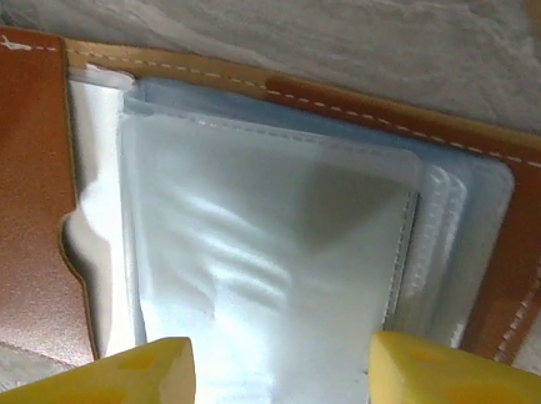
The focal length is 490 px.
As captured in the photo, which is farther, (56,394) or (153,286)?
(153,286)

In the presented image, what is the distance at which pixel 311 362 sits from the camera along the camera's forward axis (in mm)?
118

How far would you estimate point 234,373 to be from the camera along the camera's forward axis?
0.13 metres

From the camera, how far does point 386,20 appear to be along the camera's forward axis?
80 millimetres

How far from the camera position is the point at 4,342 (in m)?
0.16

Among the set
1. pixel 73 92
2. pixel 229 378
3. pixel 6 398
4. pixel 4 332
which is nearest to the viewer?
pixel 6 398

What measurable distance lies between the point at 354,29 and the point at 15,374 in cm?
19.0

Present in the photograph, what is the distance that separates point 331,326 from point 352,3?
0.07 metres

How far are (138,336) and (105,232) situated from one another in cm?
3.2

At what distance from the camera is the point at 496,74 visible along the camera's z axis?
3.03 inches

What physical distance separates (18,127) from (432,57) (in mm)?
95

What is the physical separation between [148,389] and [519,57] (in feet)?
0.25

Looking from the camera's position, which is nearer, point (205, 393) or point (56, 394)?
point (56, 394)

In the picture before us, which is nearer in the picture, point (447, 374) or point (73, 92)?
point (447, 374)

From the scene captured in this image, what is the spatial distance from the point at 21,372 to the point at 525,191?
191 mm

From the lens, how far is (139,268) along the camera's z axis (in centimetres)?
12.5

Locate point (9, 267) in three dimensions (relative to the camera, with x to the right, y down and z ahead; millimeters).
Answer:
(-75, 19, 141)

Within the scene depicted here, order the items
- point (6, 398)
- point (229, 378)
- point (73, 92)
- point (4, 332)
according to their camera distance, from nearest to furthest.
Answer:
point (6, 398)
point (73, 92)
point (229, 378)
point (4, 332)

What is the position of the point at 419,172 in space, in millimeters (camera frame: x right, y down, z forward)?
(26, -5, 86)

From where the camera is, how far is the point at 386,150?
0.284ft

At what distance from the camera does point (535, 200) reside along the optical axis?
83 millimetres

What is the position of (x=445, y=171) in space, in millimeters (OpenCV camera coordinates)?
(31, -5, 85)

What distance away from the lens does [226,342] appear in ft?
0.41
